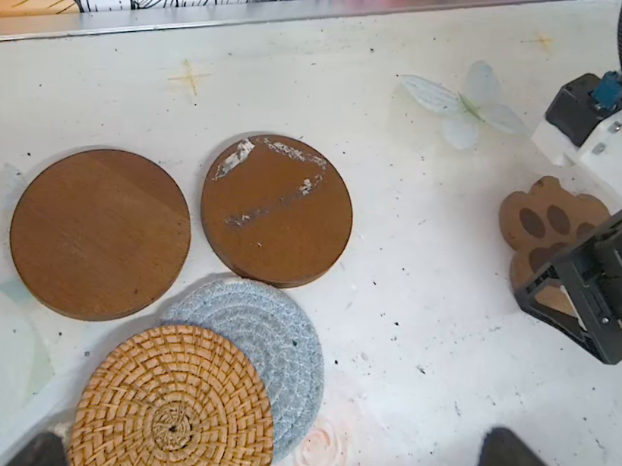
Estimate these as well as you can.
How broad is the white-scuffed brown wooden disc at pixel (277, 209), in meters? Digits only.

0.110

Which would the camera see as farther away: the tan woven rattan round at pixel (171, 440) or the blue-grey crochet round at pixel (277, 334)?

blue-grey crochet round

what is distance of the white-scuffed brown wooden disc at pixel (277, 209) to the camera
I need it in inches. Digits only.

14.3

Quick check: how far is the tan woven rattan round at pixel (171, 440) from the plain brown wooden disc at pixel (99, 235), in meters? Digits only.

0.123

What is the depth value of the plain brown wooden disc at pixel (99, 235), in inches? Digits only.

12.8

